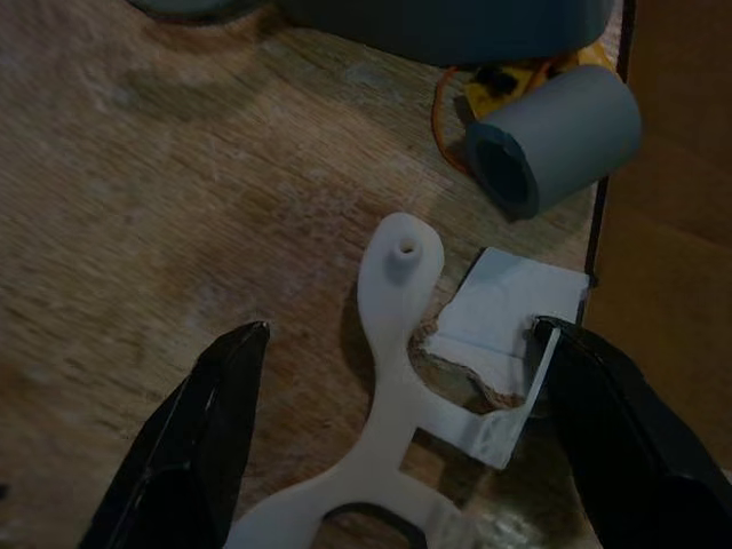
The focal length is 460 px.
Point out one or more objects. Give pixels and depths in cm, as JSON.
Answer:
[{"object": "torn paper scrap", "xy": [502, 333], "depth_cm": 11.1}]

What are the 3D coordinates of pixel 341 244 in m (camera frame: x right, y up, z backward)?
(-0.006, 0.006, -0.121)

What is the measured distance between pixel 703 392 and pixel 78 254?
151 millimetres

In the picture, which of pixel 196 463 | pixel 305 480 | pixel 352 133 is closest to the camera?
pixel 196 463

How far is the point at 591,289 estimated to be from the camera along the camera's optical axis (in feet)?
0.37

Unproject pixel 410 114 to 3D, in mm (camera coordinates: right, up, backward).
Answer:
(13, 42, -130)

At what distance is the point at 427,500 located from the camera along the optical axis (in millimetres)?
97

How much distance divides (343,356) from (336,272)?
0.02 m

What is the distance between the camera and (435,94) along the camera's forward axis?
0.13 metres

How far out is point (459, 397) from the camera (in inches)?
4.24

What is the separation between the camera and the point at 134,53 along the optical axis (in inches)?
5.48

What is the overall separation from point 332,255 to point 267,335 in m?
0.03

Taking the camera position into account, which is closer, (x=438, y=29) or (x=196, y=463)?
(x=196, y=463)

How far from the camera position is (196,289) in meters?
0.12

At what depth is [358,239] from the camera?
0.12m

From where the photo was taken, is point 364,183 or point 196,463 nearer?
point 196,463

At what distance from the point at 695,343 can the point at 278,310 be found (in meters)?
0.10

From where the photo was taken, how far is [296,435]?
0.11m
